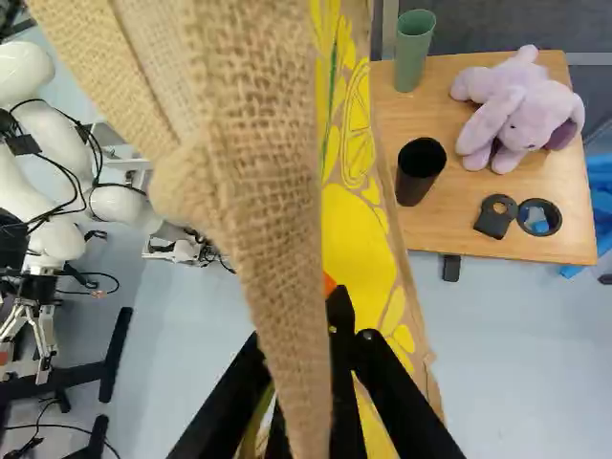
The range from the camera to the point at column 62, row 375 is 1.218 meters.
Depth-wise, the point at column 509, row 305 exceeds the point at column 558, row 141 by 0.556 meters.
Comparing how far the point at column 153, row 347 and the point at column 474, row 183 are from the camera, the farther is the point at column 153, row 347.
The estimated depth of the point at column 488, row 271 from the camera is 1.099 meters.
Looking through the camera, the point at column 557, row 199 is about 0.514 meters away.
In the real scene, the point at column 474, row 183 and the point at column 62, row 375 are separated by 2.119 meters, point to point.
